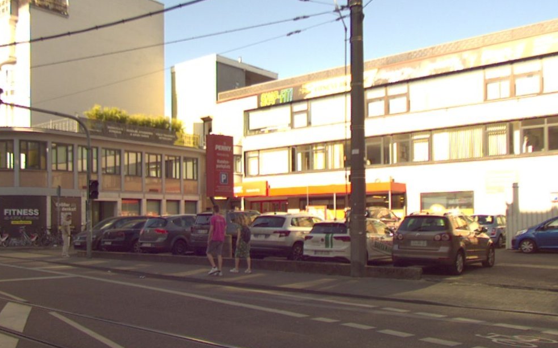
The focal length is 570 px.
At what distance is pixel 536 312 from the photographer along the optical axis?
34.3 feet

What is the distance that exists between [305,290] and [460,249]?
13.3 feet

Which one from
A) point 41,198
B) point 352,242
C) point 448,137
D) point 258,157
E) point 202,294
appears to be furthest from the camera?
point 258,157

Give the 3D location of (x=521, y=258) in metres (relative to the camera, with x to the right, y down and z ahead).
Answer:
(8.78, 3.05, 21.57)

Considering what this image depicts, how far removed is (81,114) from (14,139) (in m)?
10.1

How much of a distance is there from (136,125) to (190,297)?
27.0 m

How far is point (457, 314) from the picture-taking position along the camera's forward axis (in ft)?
33.4

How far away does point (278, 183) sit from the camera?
40.3m

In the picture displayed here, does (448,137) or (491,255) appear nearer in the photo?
(491,255)

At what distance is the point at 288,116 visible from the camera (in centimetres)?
4060

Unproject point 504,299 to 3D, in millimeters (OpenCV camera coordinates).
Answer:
(4474, 2462, 11747)

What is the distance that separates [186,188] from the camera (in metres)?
40.4

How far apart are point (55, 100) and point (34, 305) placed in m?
31.0

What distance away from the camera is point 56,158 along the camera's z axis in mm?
32280

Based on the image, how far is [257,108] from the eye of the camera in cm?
4167

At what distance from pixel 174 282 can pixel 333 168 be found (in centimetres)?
2382

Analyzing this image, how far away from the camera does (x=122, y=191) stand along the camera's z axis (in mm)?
35674

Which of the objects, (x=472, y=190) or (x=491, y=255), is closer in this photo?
(x=491, y=255)

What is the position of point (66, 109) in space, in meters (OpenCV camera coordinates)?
(-15.13, -4.50, 39.44)

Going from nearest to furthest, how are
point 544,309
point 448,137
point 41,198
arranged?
point 544,309
point 41,198
point 448,137

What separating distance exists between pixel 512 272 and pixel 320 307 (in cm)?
799

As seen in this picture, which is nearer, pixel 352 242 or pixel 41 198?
pixel 352 242

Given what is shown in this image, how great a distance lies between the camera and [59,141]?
31928 mm
